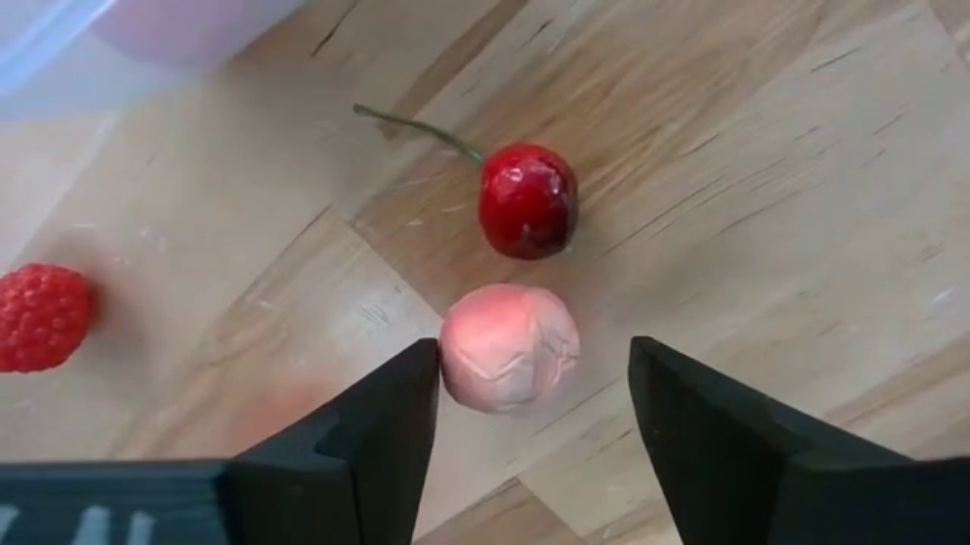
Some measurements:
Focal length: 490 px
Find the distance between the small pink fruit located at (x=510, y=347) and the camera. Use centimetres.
Approx. 9.0 centimetres
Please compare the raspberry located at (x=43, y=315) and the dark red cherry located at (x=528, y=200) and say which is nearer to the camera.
The dark red cherry
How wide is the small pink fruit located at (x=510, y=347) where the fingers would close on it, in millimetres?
Approx. 29 millimetres
